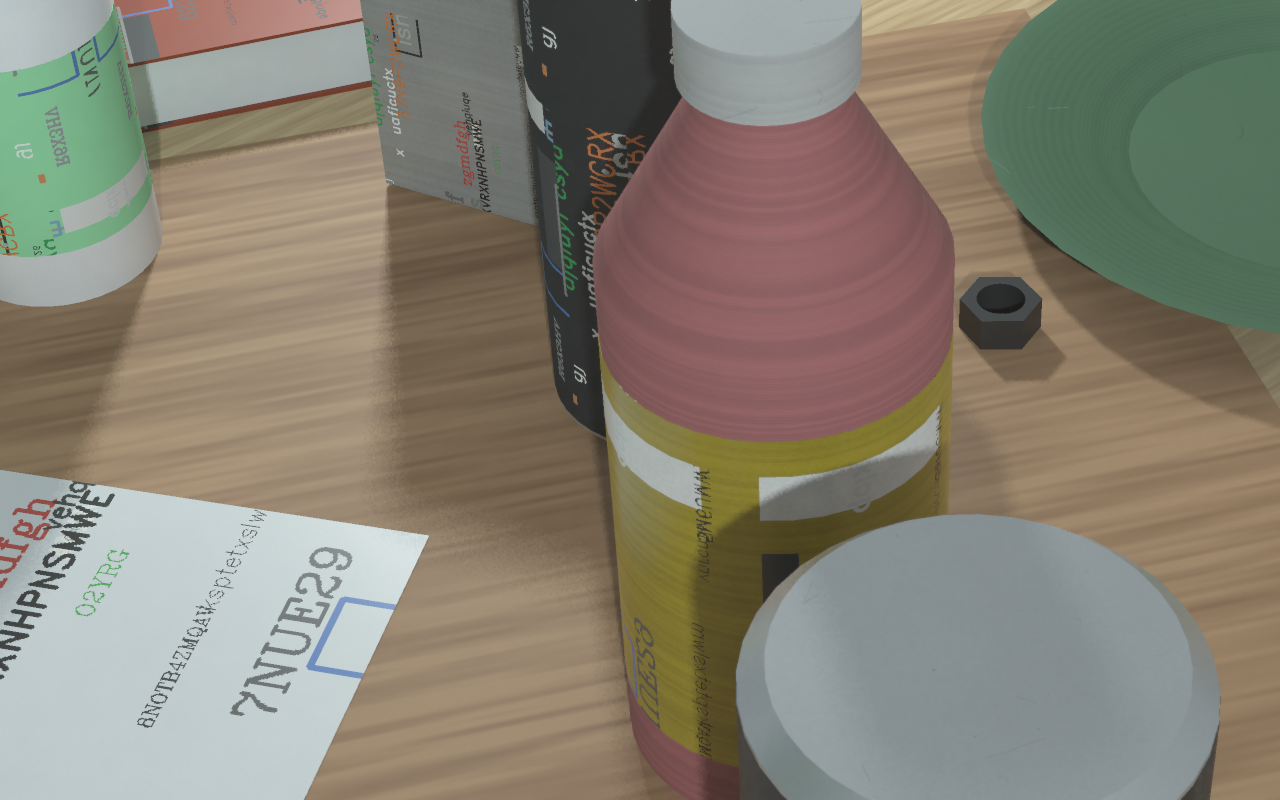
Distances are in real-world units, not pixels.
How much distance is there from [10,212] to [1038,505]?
0.244 meters

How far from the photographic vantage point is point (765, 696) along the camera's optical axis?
0.362 meters

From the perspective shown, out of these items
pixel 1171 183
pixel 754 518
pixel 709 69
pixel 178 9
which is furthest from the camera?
pixel 178 9

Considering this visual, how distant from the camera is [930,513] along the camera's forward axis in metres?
0.469

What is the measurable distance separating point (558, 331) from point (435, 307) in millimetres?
61

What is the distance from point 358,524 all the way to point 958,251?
0.526ft

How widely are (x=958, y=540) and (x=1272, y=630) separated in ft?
0.566

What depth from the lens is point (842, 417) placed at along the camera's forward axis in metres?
0.437

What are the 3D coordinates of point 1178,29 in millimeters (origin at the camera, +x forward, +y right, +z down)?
(680, 137, -94)

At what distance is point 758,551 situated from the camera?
0.455m

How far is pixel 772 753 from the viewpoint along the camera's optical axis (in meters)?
0.357

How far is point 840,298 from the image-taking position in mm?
427

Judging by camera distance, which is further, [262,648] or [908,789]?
[262,648]

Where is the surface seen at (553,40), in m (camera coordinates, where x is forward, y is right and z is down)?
(0.517, -0.017, -0.070)

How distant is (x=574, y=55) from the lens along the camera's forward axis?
1.690 feet

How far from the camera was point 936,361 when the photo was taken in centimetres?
44.7

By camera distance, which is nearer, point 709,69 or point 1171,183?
point 709,69
